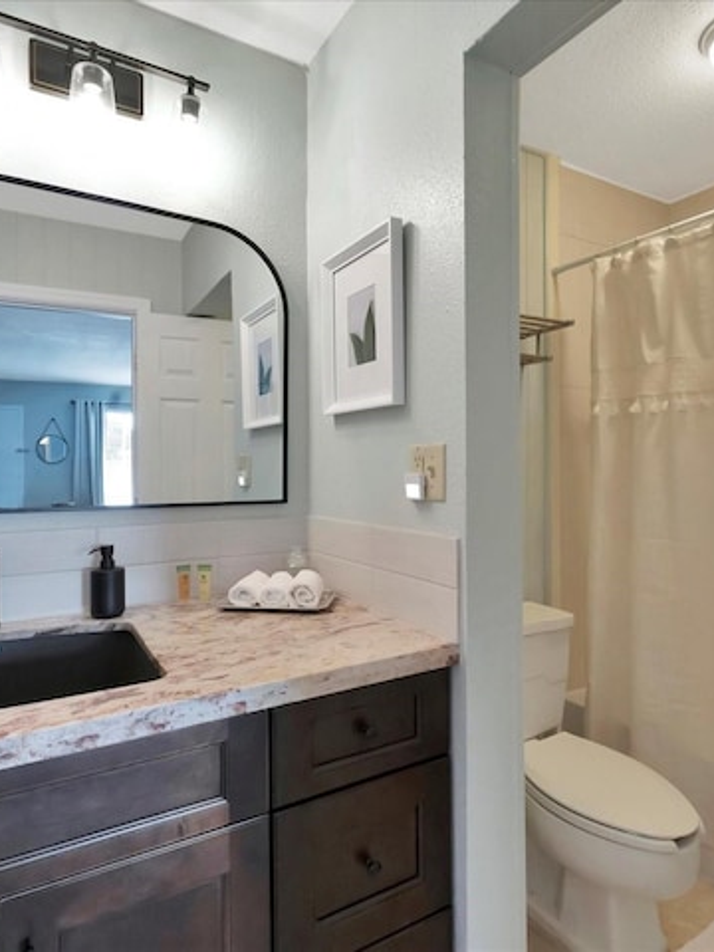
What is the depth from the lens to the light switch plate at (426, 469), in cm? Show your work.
Edges: (430, 444), (430, 502)
Actual size across the view ≈ 12.1 cm
Size in the image = 502 − 444 = 58 px
Focal length ≈ 560 px
Distance from the camera = focal length × actual size / size in the image = 560 × 12.1 / 58 = 116.8 cm
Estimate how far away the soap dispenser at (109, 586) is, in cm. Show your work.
Edges: (107, 544), (107, 619)
Actual size across the view ≈ 17.3 cm
Size in the image = 619 − 544 = 75 px
Distance from the camera = focal length × actual size / size in the image = 560 × 17.3 / 75 = 129.2 cm
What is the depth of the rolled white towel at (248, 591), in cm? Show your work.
Edges: (228, 603), (268, 574)
Actual size across the view ≈ 12.2 cm
Size in the image = √((268 − 228)² + (603 − 574)²) = 49 px
Distance from the camera = focal length × actual size / size in the image = 560 × 12.2 / 49 = 139.4 cm
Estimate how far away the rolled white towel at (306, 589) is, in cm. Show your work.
Edges: (308, 568), (308, 609)
Actual size across the view ≈ 10.0 cm
Size in the image = 609 − 568 = 41 px
Distance from the camera = focal length × actual size / size in the image = 560 × 10.0 / 41 = 136.6 cm
